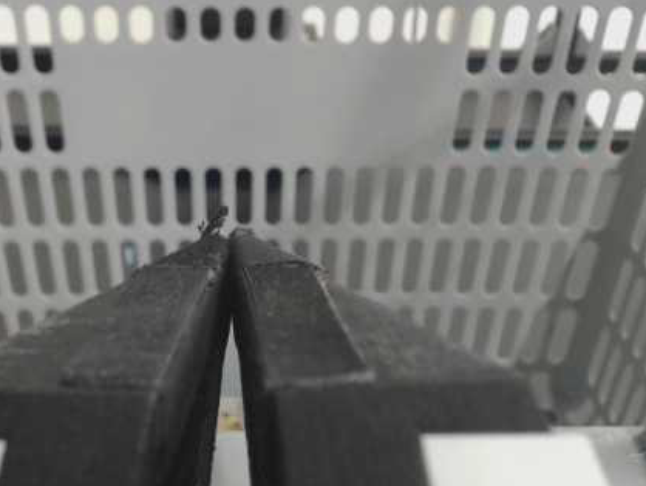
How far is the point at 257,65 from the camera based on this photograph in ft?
1.470

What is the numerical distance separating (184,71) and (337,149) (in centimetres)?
8.7

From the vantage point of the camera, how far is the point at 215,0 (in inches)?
16.56

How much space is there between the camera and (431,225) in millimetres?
533

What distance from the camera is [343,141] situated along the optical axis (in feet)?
1.581

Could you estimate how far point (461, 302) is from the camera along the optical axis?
22.20 inches

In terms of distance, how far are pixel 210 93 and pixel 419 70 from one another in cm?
9.8

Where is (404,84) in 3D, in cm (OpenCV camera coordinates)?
(3.8, -7.5, 46.7)

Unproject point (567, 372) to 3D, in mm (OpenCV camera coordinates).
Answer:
(141, 74, 583)

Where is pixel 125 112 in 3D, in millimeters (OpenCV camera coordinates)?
(-92, -61, 453)

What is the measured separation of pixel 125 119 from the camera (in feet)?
1.495

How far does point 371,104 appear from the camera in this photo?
0.471m

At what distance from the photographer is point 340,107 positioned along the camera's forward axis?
0.470 metres

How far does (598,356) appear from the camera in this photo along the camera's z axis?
55.6cm
